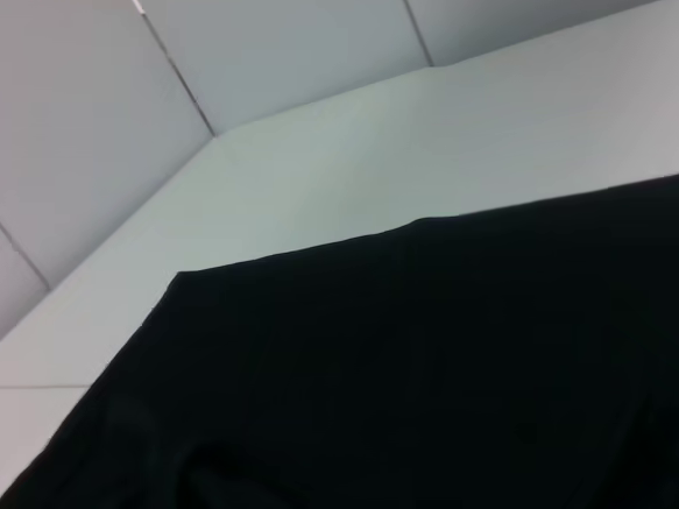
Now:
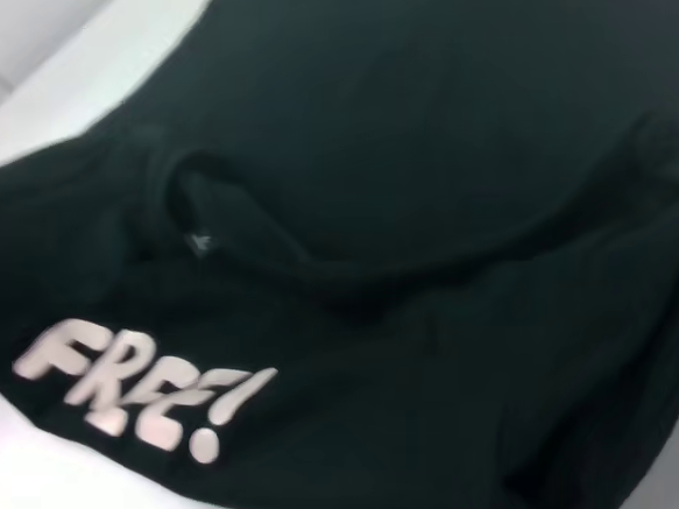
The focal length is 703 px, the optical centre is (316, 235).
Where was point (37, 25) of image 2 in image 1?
out of view
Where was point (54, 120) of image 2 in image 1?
out of view
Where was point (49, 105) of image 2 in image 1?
out of view
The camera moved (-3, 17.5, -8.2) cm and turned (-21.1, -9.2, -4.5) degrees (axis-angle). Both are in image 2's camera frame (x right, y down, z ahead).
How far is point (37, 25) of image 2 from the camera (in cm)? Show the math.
In image 1: out of view, so can't triangulate
Depth ≈ 93.1 cm
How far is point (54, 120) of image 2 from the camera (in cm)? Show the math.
In image 1: out of view, so can't triangulate
Depth ≈ 72.2 cm
